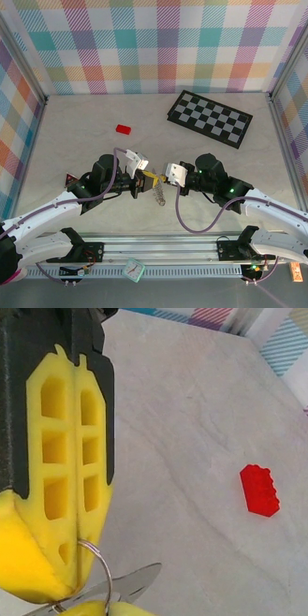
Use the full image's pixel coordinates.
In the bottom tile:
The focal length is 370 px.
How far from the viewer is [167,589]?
13.37 inches

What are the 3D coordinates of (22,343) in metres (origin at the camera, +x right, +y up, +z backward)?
(-0.028, 0.025, -0.076)

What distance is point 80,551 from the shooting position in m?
0.097

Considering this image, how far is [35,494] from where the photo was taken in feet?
0.256

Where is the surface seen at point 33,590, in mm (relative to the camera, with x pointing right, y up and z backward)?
(-31, -33, -90)

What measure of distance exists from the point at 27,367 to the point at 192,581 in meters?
0.318

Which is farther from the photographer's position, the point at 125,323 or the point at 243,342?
the point at 243,342

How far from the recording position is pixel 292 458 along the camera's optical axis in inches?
23.21

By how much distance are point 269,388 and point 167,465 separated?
35.3 centimetres

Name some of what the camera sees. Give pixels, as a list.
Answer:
- keyring [98,555]

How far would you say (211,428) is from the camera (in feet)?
1.787

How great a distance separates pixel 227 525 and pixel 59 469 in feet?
1.199

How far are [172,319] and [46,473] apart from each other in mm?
775

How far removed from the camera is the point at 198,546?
0.391 m

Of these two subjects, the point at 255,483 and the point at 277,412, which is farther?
the point at 277,412

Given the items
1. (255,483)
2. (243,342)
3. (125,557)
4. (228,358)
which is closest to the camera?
(125,557)

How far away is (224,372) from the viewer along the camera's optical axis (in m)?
0.677

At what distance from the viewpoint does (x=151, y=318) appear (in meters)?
0.690
